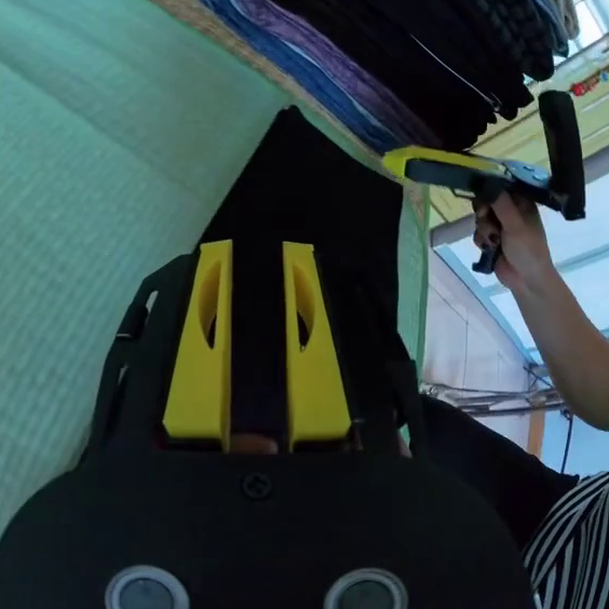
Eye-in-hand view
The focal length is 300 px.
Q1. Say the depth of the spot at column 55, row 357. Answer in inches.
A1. 8.6 in

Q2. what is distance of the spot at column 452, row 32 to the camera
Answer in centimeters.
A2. 36.5 cm

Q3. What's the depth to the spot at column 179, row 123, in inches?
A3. 13.3 in

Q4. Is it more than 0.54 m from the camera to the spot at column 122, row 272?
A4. nope

